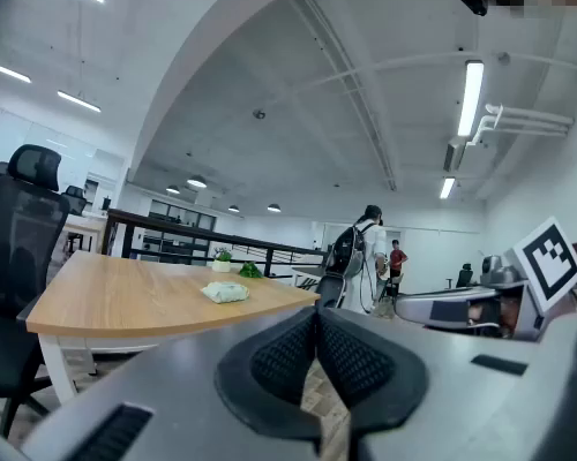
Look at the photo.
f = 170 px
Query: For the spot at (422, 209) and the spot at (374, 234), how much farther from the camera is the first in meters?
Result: 2.90 metres
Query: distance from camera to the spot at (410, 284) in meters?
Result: 4.42 metres
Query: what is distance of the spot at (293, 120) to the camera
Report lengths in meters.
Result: 3.20 metres
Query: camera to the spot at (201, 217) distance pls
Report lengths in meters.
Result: 6.34 metres
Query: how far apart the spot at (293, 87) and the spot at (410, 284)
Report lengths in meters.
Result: 5.80 metres
